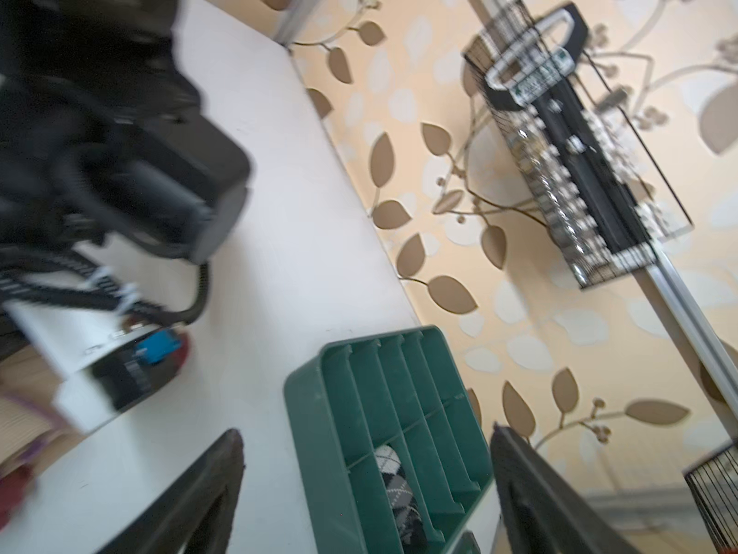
- Does the black argyle sock seen at x=398, y=490 fall at a range of less than 80 cm from the camera? Yes or no?
- Yes.
- How far off is the green tray seen at x=313, y=432 from whoever took this picture (cm)? Tell me briefly.
- Looks like 33.4 cm.
- Depth to the spot at pixel x=653, y=217, please. Report lengths in cm. Tell me briefly.
- Around 36.6 cm.
